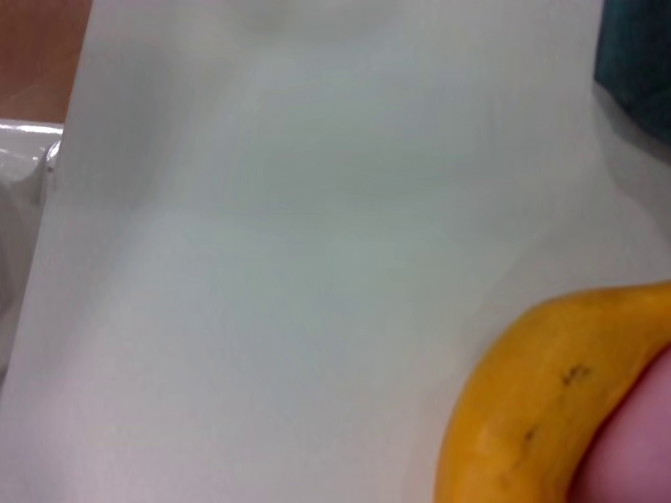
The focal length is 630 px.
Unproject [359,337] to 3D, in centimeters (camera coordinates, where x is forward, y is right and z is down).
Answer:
(22.2, 0.6, 3.0)

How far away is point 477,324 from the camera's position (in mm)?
220

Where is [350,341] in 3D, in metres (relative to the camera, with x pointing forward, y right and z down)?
(0.222, 0.003, 0.031)

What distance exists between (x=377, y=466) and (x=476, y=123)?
129mm

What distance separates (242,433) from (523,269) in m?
0.112

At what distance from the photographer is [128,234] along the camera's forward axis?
9.20 inches

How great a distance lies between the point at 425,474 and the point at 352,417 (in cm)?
3.0

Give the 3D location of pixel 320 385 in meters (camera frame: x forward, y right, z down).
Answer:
(0.219, -0.008, 0.045)

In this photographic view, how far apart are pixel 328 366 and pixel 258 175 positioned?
76 mm

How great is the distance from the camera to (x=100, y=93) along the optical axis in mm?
248

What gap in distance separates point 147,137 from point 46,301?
7.0 centimetres

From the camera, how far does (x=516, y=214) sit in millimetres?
229

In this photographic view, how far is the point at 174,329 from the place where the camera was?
0.739 ft

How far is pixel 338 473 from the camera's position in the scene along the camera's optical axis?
21.1 cm

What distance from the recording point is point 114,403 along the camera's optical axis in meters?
0.219

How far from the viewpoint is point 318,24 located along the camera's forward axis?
0.825 ft

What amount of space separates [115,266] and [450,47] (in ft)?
0.493

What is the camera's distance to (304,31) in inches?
9.89
